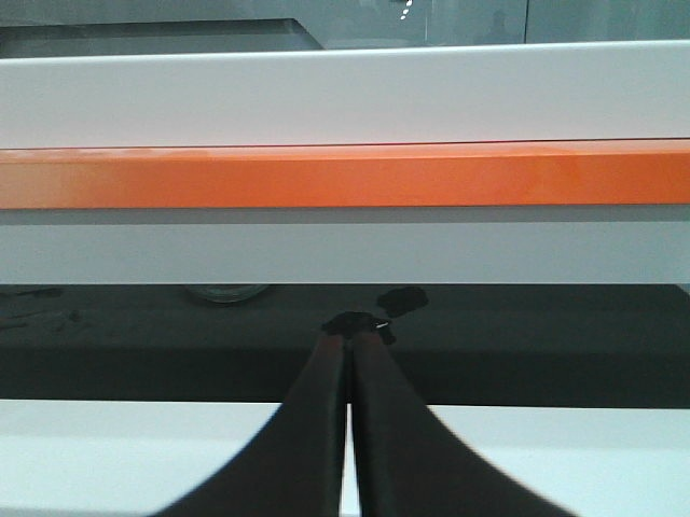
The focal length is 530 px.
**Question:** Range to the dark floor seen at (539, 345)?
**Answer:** 37.7 cm

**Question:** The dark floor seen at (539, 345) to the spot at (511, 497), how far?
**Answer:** 33.8 cm

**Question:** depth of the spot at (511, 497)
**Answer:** 6.3 cm

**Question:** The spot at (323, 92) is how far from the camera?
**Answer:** 21.8 cm

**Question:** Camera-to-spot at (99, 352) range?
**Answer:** 38.1 cm

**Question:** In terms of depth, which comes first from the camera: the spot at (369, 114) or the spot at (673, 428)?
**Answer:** the spot at (369, 114)

